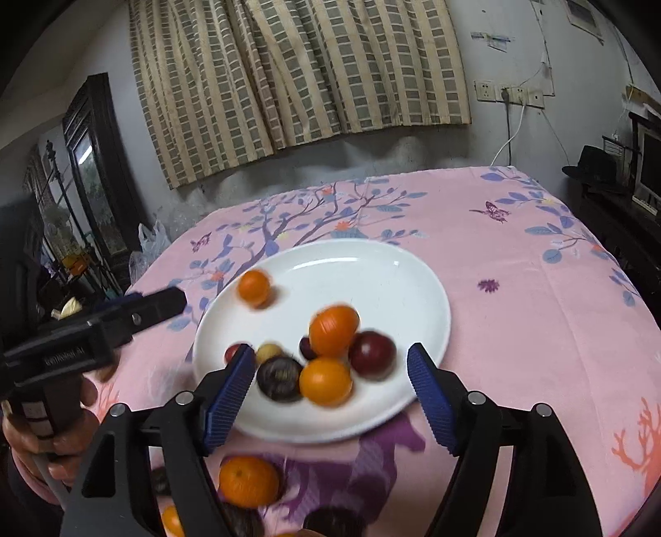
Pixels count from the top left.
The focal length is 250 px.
please estimate depth for the pink tablecloth at x=537, y=331
Measure in mm. Roughly is fine.
Answer: 178 millimeters
what depth is the cloth at x=303, y=467 at
Measure in mm. Roughly is fine.
Answer: 153 millimeters
Report the depth value at pixel x=507, y=254. Measure in mm. Roughly is fine.
Answer: 269 millimeters
What distance is pixel x=312, y=471 from the camera at? Measure in mm. Roughly is fine.
Answer: 149 millimeters
does pixel x=239, y=476 exceed 90 millimeters in distance from the camera
Answer yes or no.
Answer: Yes
